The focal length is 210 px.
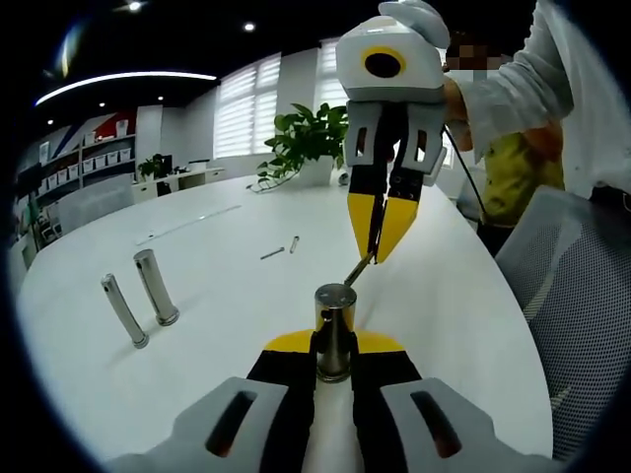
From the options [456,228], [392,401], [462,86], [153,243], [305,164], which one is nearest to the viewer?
[392,401]

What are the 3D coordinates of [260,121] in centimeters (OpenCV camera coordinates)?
(-108.5, -187.8, 277.8)

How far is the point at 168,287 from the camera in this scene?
0.175 m

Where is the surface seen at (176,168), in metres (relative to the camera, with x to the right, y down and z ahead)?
(-2.558, -1.215, 2.646)

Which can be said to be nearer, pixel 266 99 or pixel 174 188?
pixel 266 99

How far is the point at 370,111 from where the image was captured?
14.0 centimetres

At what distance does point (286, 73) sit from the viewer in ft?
7.447

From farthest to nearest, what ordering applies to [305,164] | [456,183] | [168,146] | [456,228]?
[168,146] → [456,183] → [305,164] → [456,228]

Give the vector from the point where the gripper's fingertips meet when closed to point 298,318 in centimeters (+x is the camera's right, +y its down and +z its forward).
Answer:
(-2.9, 0.6, 4.5)

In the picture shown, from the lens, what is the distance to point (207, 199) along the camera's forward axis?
1.945 ft

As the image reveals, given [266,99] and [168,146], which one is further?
[168,146]

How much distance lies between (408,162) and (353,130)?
0.052 m

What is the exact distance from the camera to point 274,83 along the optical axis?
2.450 metres

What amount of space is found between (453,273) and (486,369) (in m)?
0.147

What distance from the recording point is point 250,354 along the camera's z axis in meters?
0.122

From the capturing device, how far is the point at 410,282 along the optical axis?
21.4 centimetres

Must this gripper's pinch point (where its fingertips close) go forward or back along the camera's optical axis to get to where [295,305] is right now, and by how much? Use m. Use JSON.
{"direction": "forward", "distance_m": 0.060}

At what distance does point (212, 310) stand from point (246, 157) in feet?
11.449

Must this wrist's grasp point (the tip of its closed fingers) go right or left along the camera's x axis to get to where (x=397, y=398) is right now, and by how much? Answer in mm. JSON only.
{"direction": "right", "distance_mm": 18}

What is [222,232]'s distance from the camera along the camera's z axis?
1.089ft

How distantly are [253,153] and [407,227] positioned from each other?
3.460 meters

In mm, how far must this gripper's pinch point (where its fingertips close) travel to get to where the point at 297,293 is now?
85

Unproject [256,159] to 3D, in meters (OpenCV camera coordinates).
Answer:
(-1.156, -1.295, 2.996)

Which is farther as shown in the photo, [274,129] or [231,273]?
[274,129]

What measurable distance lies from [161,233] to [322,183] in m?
0.642

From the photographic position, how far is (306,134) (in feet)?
2.296

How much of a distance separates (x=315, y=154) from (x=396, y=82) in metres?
0.669
